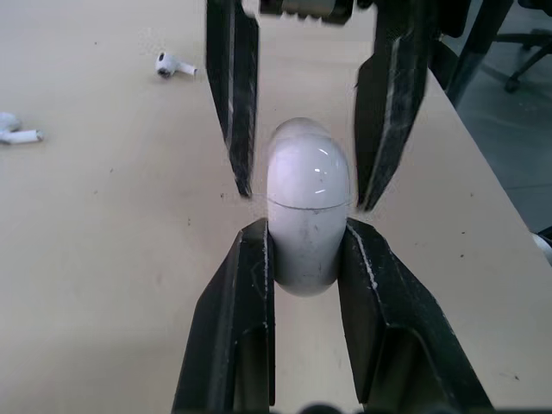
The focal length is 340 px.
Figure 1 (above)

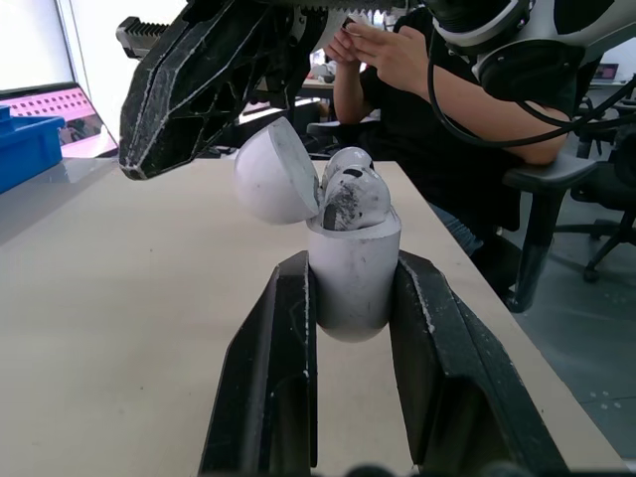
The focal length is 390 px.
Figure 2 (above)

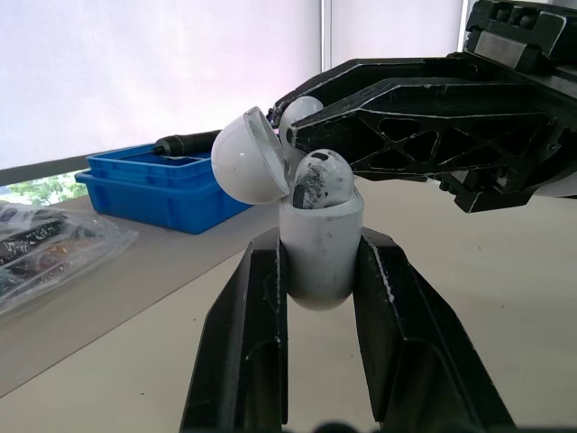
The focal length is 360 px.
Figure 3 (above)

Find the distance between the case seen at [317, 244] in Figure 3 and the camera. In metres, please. 0.076
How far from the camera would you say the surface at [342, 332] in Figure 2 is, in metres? 0.085
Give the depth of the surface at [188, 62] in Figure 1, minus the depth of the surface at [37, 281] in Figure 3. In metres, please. -0.056
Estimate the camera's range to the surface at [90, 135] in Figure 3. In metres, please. 0.739
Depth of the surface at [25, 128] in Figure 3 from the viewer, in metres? 0.649
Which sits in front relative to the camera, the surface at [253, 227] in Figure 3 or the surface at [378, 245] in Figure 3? surface at [378, 245] in Figure 3
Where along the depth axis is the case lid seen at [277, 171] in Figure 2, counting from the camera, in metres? 0.072
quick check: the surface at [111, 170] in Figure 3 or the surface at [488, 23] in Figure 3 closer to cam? surface at [488, 23] in Figure 3
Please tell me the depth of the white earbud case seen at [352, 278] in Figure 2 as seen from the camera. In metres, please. 0.078
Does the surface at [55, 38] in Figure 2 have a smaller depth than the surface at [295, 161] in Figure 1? Nope
